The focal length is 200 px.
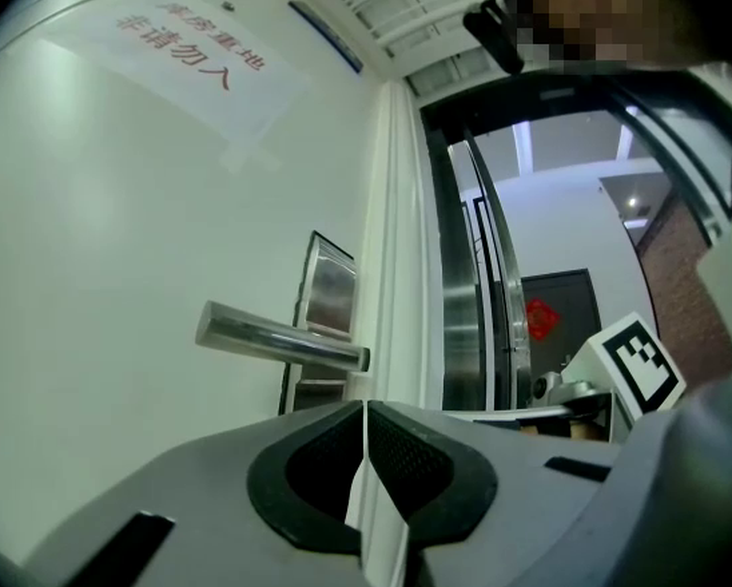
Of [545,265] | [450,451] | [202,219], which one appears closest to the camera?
[450,451]

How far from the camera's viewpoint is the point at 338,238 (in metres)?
0.241

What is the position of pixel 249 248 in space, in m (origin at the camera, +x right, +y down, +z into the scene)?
(-0.094, -0.038, 0.148)

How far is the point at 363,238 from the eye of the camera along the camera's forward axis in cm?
28.4

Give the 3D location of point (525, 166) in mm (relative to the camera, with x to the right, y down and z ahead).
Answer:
(3410, -2759, 3317)

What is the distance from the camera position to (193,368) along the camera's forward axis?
0.334 feet

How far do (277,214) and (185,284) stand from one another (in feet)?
0.334

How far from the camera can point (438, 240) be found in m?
0.573

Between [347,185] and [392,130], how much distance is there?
0.890ft

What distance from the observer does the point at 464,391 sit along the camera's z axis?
1.355 ft

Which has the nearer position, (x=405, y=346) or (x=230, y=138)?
(x=230, y=138)

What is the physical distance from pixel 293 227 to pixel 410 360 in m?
0.213

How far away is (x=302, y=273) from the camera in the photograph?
0.189m

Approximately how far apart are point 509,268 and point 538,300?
402.7 cm

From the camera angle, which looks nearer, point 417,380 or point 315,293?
point 315,293

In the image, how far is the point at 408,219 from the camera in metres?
0.332

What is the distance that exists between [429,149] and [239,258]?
0.951m

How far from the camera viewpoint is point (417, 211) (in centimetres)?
36.2

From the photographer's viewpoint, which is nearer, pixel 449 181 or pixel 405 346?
pixel 405 346

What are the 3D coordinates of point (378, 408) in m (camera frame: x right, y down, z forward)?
(0.007, 0.059, 0.094)

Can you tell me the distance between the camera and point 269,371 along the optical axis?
0.147m

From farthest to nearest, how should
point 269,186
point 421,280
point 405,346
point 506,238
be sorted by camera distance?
point 506,238, point 421,280, point 405,346, point 269,186

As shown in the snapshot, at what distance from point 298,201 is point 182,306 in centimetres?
14.9
